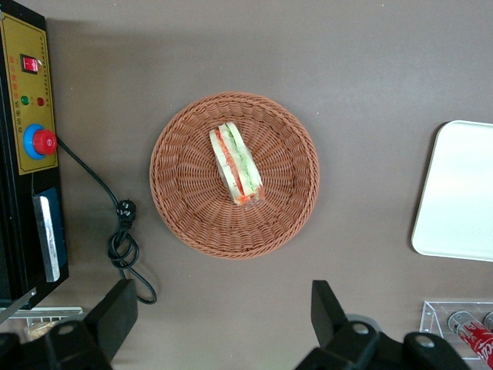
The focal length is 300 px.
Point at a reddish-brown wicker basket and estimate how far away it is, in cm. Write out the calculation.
Position in the image: (185, 185)
Edge pixels: (149, 175), (319, 175)
Span in the image = 319 − 149 = 170 px
Physical span ≈ 29.2 cm
Depth = focal length × physical span ÷ span in the image = 300 × 29.2 ÷ 170 = 51.5 cm
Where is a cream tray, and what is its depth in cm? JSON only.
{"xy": [458, 193], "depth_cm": 57.3}
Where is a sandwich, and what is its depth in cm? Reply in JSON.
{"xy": [236, 165], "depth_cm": 46.8}
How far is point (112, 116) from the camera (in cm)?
54.7
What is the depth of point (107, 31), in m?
0.516
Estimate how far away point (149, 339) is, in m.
0.654
